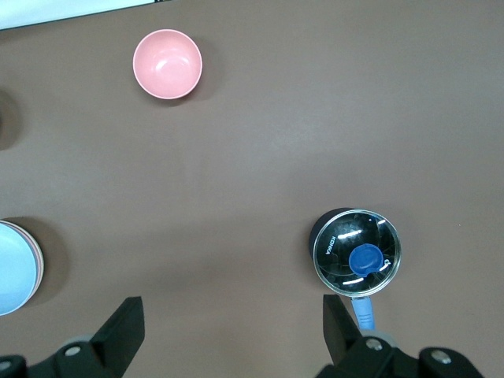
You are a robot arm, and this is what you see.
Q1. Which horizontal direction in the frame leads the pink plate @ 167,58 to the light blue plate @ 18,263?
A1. left

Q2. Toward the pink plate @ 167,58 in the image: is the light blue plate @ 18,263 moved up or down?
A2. up

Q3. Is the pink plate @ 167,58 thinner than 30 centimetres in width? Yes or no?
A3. Yes

